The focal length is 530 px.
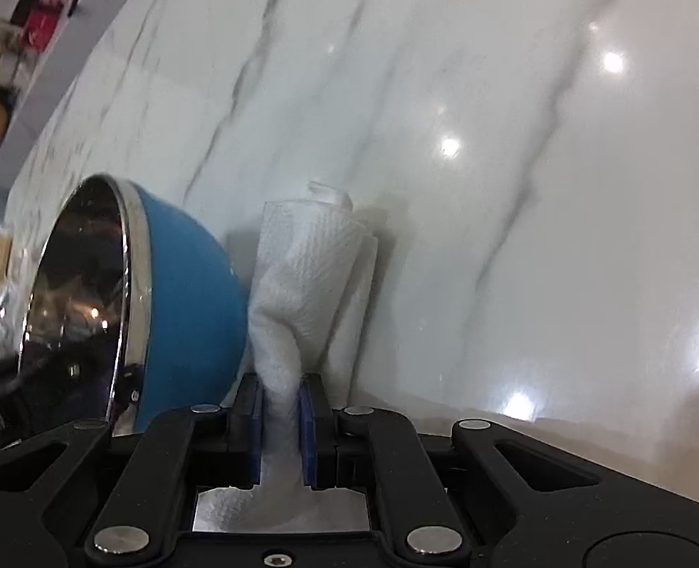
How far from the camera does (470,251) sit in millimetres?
148

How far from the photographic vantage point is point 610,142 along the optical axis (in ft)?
0.401

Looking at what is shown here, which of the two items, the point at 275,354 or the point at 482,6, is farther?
the point at 482,6

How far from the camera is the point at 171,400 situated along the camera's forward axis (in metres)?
0.135

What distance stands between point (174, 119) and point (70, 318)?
0.162 m

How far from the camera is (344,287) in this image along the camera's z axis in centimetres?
14.7

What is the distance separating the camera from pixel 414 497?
69 millimetres

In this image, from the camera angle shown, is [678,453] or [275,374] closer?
[678,453]

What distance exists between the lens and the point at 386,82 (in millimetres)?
184

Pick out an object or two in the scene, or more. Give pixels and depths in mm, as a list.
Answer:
- bowl (182, 294): 143 mm
- crumpled white paper towel (303, 279): 138 mm

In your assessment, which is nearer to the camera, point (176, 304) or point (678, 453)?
point (678, 453)

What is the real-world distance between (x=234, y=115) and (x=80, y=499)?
22.4 cm

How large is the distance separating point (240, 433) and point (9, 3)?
2.200m

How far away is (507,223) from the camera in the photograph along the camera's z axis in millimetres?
141

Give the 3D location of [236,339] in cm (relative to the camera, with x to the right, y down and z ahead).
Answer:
(-3.4, 1.7, 16.0)

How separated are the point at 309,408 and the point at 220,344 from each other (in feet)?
0.172

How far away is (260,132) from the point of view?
0.237m

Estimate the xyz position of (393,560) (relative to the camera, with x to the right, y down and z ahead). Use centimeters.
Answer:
(0.6, 3.2, 5.5)
